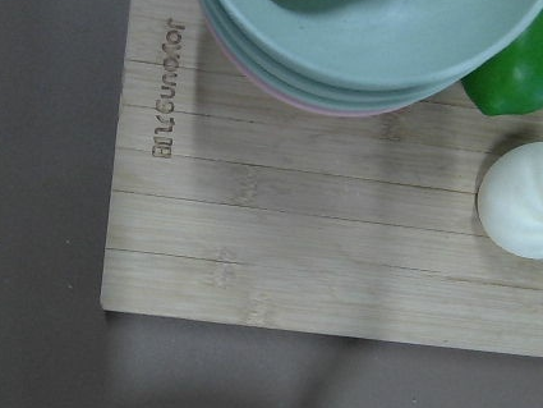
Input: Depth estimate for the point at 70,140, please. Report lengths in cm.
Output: It's 32.2 cm away.
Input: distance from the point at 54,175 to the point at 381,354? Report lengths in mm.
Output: Around 210 mm.
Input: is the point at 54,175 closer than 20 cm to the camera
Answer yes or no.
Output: no
